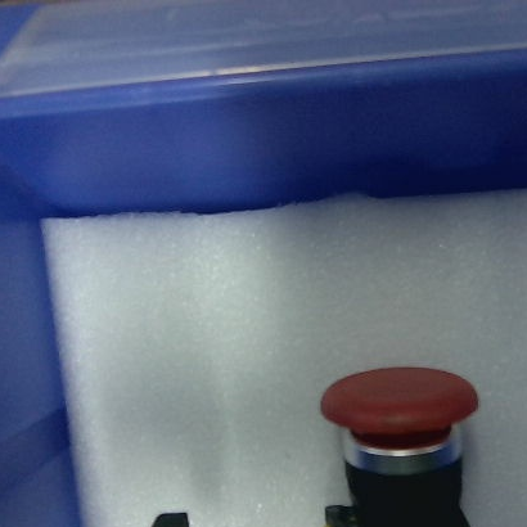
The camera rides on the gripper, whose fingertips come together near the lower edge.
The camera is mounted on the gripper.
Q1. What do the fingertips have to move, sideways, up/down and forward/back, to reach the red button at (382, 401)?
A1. 0.0 inches right, 1.5 inches up and 0.5 inches back in the hand's frame.

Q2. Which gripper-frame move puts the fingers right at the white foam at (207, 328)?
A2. That's 1.9 inches left, 2.0 inches up and 0.8 inches forward.

